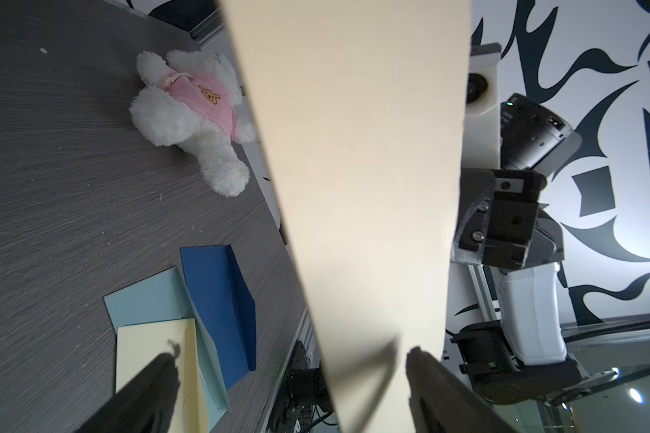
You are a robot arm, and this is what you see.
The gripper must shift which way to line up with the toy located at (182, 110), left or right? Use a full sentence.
Relative to the end effector, the toy located at (182, 110) falls on the left.
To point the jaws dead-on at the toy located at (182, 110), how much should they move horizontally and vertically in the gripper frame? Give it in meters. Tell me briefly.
You'd move 0.154 meters left and 0.044 meters up.
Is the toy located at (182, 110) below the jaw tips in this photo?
No.
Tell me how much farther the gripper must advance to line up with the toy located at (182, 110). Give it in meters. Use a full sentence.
The approach depth from the fingertips to the toy located at (182, 110) is about 0.350 meters.
